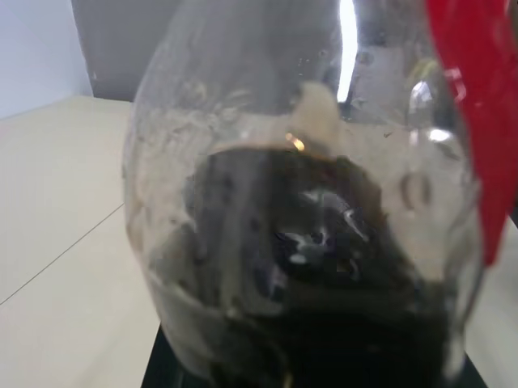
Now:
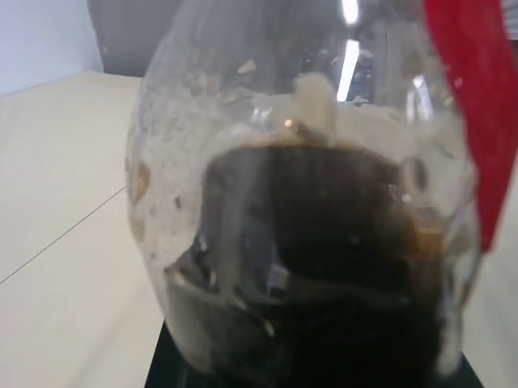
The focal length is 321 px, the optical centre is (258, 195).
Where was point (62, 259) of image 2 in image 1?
[66, 272]
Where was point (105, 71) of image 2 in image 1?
[95, 96]
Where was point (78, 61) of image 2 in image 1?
[68, 87]
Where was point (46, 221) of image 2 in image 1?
[49, 239]
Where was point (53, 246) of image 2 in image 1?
[56, 261]
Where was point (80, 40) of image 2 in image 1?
[71, 67]
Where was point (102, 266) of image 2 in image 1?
[103, 277]
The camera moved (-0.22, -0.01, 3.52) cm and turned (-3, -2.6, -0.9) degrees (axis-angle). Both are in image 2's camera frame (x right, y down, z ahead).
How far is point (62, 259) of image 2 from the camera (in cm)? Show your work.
In image 1: (66, 272)
Lens distortion: small
With the camera's turn undone = (66, 272) rotated by (3, 2.6, 0.9) degrees = (86, 250)
Disparity in x = 86 − 62 = 24 px
Pixels from centre = 86 − 258 = -172 px
Depth = (focal length × move right − pixels from centre × move ahead) / disparity = (321 × (-0.22) − (-172) × 3.52) / 24 = (-70.62 − (-605.44)) / 24 = 534.82 / 24 = 22.3 cm
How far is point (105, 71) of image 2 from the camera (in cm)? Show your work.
In image 1: (95, 96)
Lens distortion: small
With the camera's turn undone = (95, 96) rotated by (3, 2.6, 0.9) degrees = (112, 77)
Disparity in x = 112 − 105 = 7 px, too small to triangulate
Depth ≈ 70.6 cm
